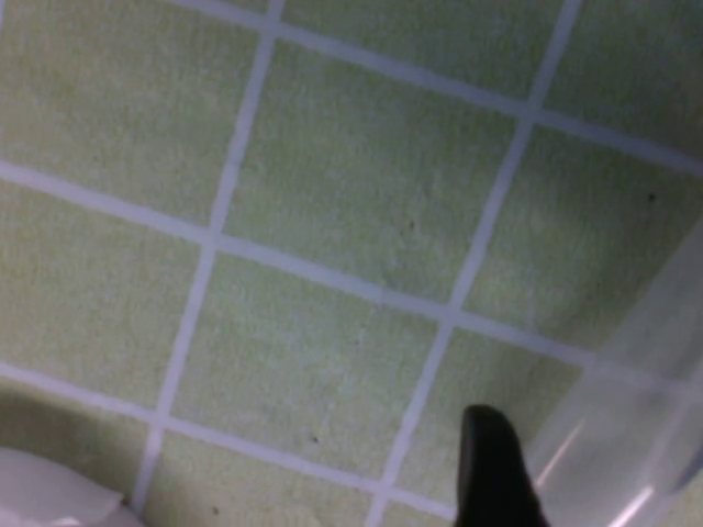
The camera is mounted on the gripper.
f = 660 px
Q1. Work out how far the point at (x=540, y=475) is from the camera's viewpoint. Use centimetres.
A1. The camera is 14.2 centimetres from the point at (x=540, y=475).

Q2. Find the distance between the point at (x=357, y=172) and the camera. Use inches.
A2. Its depth is about 5.1 inches.

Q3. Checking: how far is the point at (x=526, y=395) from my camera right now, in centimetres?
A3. Somewhere near 13.8 centimetres.

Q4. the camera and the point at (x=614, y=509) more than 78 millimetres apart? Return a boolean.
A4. true

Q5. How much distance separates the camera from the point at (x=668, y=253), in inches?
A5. About 5.1 inches.

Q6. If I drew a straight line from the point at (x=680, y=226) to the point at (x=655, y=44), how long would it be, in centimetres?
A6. Approximately 3.5 centimetres.

